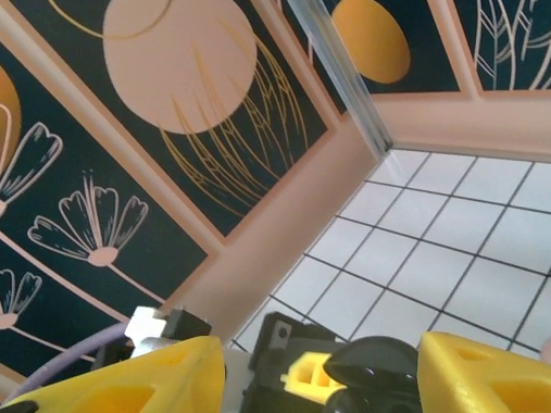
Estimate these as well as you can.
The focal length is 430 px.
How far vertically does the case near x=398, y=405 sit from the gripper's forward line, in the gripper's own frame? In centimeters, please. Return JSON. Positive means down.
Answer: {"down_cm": 7.0}
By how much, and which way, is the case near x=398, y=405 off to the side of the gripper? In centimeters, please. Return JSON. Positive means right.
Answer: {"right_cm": 3.1}
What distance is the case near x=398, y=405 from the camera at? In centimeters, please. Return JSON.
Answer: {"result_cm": 16.1}
